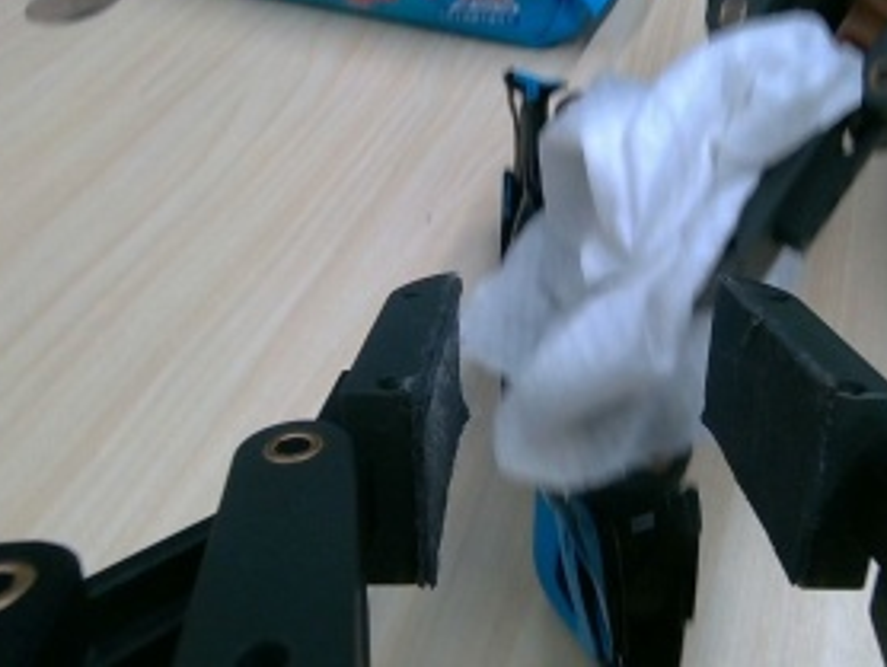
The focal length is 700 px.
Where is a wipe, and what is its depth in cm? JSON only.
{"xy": [585, 323], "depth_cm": 8.9}
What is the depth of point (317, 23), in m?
0.34
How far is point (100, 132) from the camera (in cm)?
29.0
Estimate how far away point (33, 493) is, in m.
0.19
